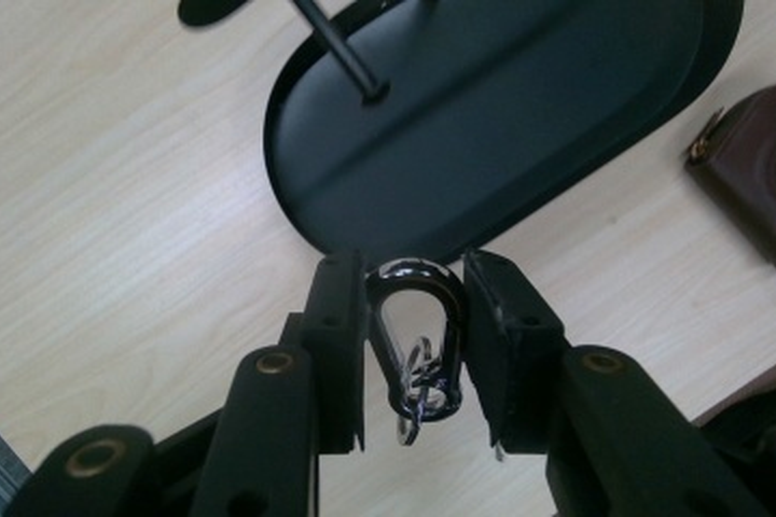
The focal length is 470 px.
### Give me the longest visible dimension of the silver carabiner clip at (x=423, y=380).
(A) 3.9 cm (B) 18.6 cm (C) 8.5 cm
(A) 3.9 cm

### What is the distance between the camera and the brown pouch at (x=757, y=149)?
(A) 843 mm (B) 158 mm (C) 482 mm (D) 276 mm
(D) 276 mm

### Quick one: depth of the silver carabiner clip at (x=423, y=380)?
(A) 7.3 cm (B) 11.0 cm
(B) 11.0 cm

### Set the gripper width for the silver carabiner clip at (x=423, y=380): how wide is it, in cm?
2.0 cm

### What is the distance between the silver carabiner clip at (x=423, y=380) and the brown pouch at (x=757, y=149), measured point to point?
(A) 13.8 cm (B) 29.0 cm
(B) 29.0 cm

